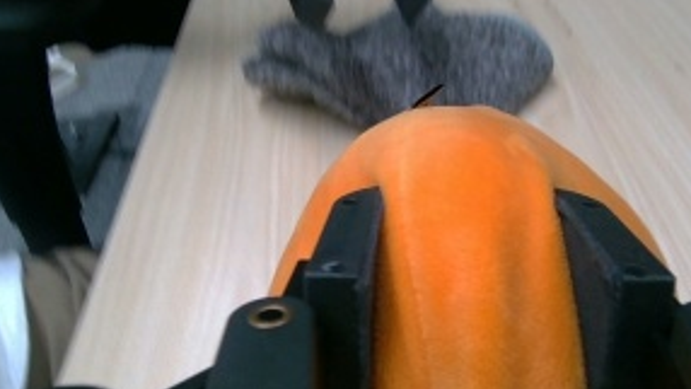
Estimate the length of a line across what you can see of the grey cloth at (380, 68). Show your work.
Actual span: about 18.0 cm
Opposite edges: (250, 81), (548, 52)
Apparent span = sqrt((548 - 250)^2 + (81 - 52)^2) = 299 px
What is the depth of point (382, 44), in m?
0.33
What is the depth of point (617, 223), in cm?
8.8
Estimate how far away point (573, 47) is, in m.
0.37
